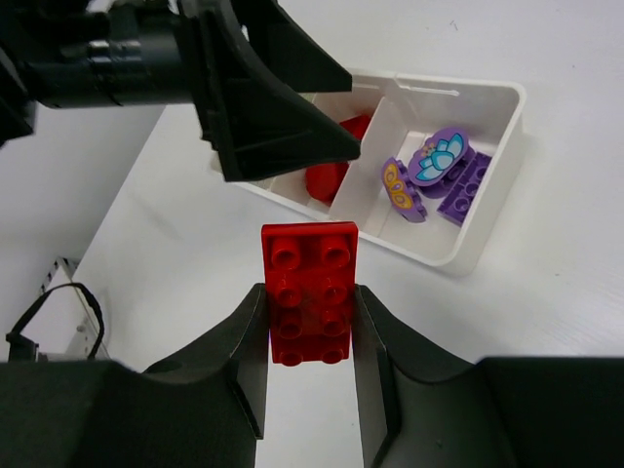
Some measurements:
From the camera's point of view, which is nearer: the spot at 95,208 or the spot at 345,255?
It's the spot at 345,255.
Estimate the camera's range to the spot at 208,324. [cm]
About 50.3 cm.
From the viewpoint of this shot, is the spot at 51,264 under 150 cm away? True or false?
true
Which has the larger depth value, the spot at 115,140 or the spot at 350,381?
The farther one is the spot at 115,140.
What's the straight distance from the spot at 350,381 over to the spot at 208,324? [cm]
That's roughly 22.4 cm.
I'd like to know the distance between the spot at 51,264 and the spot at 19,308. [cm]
I get 12.0 cm.
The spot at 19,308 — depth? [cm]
83.6 cm or so.
